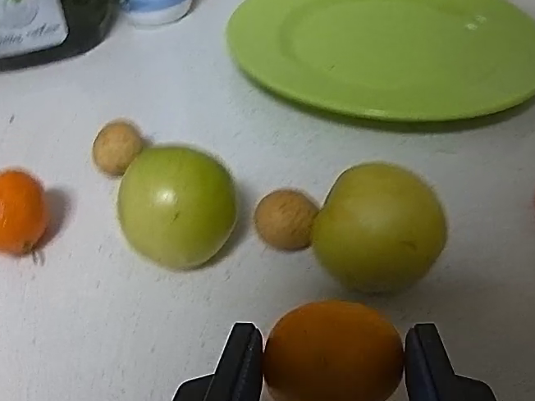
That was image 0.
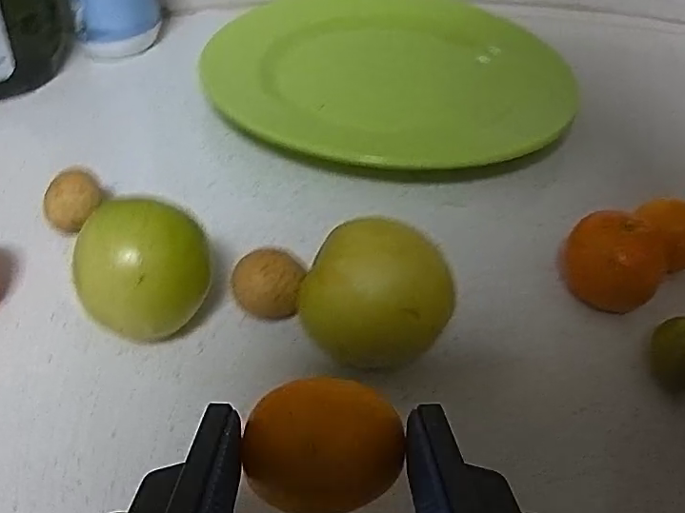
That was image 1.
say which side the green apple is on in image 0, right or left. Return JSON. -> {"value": "left"}
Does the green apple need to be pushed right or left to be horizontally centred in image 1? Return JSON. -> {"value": "right"}
